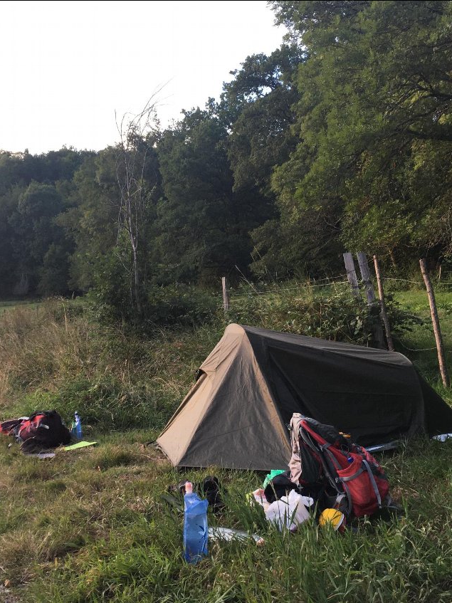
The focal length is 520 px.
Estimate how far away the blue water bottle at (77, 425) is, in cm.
675.8
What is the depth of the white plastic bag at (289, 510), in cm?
332.4
